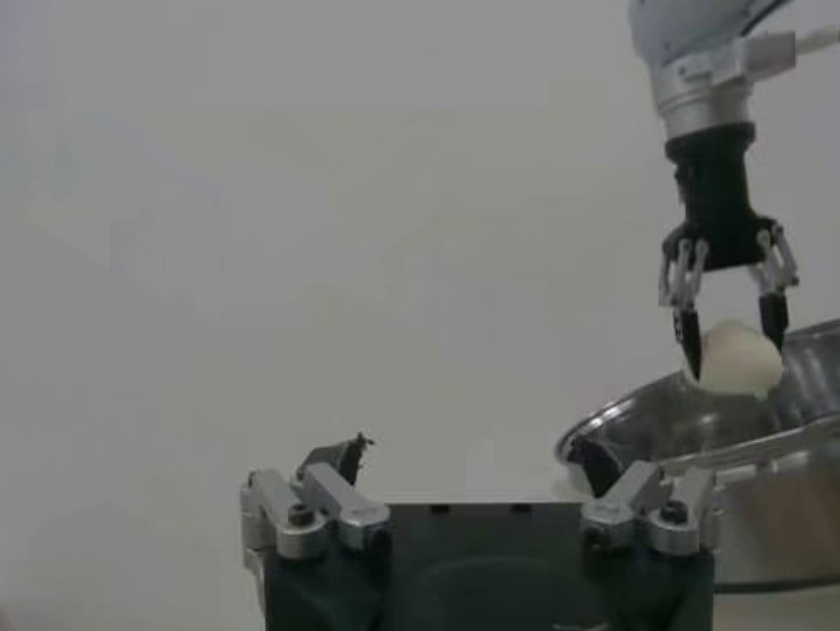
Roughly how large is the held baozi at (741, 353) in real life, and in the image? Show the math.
Actual size ~ 5.5 cm
Endpoints: (737, 395), (745, 323)
Apparent size = sqrt((745 - 737)**2 + (395 - 323)**2) = 72 px
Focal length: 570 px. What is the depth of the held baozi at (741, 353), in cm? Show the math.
Depth = focal length * actual size / apparent size = 570 * 5.5 / 72 = 43.5 cm
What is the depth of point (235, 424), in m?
0.659
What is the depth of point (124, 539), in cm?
64.4
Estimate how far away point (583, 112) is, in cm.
70.6
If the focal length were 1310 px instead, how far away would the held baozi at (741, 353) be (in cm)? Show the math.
Depth = focal length * actual size / apparent size = 1310 * 5.5 / 72 = 100.1 cm
